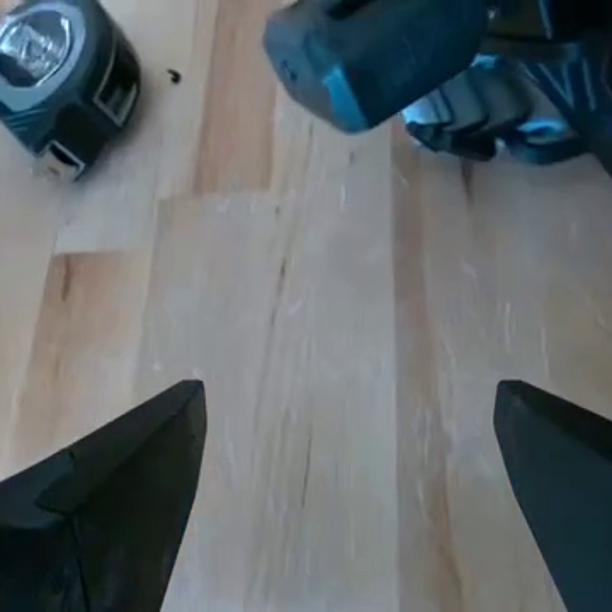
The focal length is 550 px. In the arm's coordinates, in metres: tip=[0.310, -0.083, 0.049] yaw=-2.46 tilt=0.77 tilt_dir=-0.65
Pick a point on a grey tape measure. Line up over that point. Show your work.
Grey tape measure: pixel (56, 77)
Spot straight below the gripper: (387, 448)
Offset right in the image ≈ -0.106 m
Offset up in the image ≈ 0.128 m
Image right, in the arm's axes = (cos(yaw), sin(yaw)) = (cos(-2.46), sin(-2.46)) = (-0.777, -0.630)
Image up, in the arm's axes = (-sin(yaw), cos(yaw)) = (0.630, -0.777)
Move = offset right · image right + offset up · image up = -0.106 · (-0.777, -0.630) + 0.128 · (0.630, -0.777) = (0.163, -0.033) m
Goal = tip + move = (0.310, -0.083) + (0.163, -0.033) = (0.473, -0.116) m
Distance to move = √(0.163² + (-0.033)²) = 0.166 m
Lined up before moving (within 0.02 m)? 0.166 ≥ 0.02, so no
